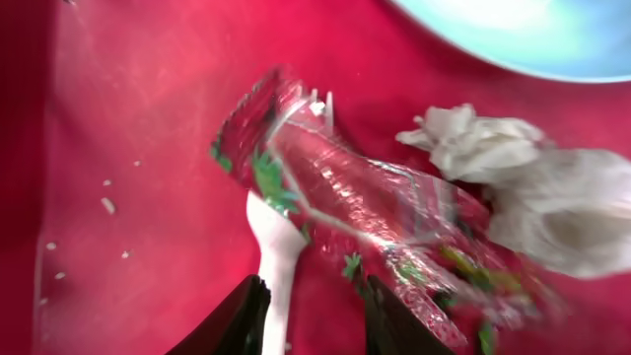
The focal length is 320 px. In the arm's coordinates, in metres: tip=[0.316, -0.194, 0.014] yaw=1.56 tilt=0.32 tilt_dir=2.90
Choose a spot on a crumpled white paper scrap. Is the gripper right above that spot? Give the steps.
Crumpled white paper scrap: pixel (513, 177)
Spot straight below the gripper: (309, 263)
Error right in the picture ≈ 0.059 m
Error up in the picture ≈ 0.035 m
Picture right, in the arm's axes = (cos(yaw), sin(yaw)) = (cos(1.56), sin(1.56)) = (0.011, 1.000)
Picture up, in the arm's axes = (-sin(yaw), cos(yaw)) = (-1.000, 0.011)
Move = error right × picture right + error up × picture up = 0.059 × (0.011, 1.000) + 0.035 × (-1.000, 0.011) = (-0.034, 0.059) m
Goal = tip + move = (0.316, -0.194) + (-0.034, 0.059) = (0.282, -0.135) m
Distance to move = √((-0.034)² + 0.059²) = 0.068 m
Lined up (within 0.02 m)? 0.068 ≥ 0.02, so no
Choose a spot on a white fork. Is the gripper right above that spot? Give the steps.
White fork: pixel (279, 246)
Spot straight below the gripper: (309, 263)
Error right in the picture ≈ -0.011 m
Error up in the picture ≈ 0.009 m
Picture right, in the arm's axes = (cos(yaw), sin(yaw)) = (cos(1.56), sin(1.56)) = (0.011, 1.000)
Picture up, in the arm's axes = (-sin(yaw), cos(yaw)) = (-1.000, 0.011)
Move = error right × picture right + error up × picture up = -0.011 × (0.011, 1.000) + 0.009 × (-1.000, 0.011) = (-0.009, -0.011) m
Goal = tip + move = (0.316, -0.194) + (-0.009, -0.011) = (0.307, -0.205) m
Distance to move = √((-0.009)² + (-0.011)²) = 0.014 m
Lined up (within 0.02 m)? 0.014 < 0.02, so yes
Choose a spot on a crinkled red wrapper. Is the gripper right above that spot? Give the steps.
Crinkled red wrapper: pixel (365, 197)
Spot straight below the gripper: (309, 263)
Error right in the picture ≈ 0.016 m
Error up in the picture ≈ 0.027 m
Picture right, in the arm's axes = (cos(yaw), sin(yaw)) = (cos(1.56), sin(1.56)) = (0.011, 1.000)
Picture up, in the arm's axes = (-sin(yaw), cos(yaw)) = (-1.000, 0.011)
Move = error right × picture right + error up × picture up = 0.016 × (0.011, 1.000) + 0.027 × (-1.000, 0.011) = (-0.027, 0.016) m
Goal = tip + move = (0.316, -0.194) + (-0.027, 0.016) = (0.289, -0.178) m
Distance to move = √((-0.027)² + 0.016²) = 0.031 m
Lined up (within 0.02 m)? 0.031 ≥ 0.02, so no
